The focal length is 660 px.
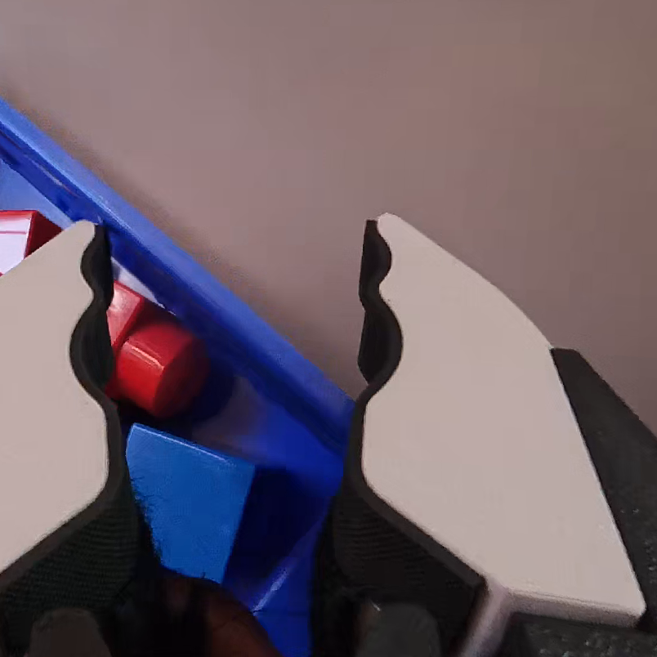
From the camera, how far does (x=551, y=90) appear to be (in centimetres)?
21.5

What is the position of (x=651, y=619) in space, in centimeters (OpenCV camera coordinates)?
(2.8, 2.6, 6.8)

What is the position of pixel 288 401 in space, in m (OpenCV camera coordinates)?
(-0.010, 0.015, 0.146)

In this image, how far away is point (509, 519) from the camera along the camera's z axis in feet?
0.245

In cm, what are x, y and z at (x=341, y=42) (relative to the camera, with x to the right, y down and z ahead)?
(0.3, -10.4, 23.1)

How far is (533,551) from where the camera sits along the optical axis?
0.072m

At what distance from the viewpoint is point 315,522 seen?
0.190 m

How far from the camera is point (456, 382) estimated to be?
0.091m

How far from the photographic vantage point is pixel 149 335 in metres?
0.186

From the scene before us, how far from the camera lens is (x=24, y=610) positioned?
0.065m

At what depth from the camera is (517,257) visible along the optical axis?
0.676 feet

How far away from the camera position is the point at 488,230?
209 mm
